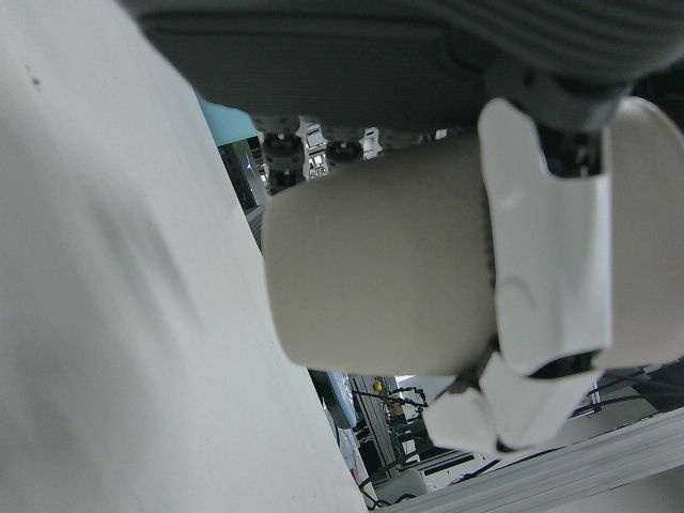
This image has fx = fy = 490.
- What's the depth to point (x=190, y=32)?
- It's about 7 centimeters away.
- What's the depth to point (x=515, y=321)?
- It's about 8 centimeters away.
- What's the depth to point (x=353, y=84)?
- It's about 8 centimeters away.
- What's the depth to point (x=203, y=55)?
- It's about 8 centimeters away.
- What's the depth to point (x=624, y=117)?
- It's about 9 centimeters away.
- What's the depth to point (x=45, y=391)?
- It's about 15 centimeters away.
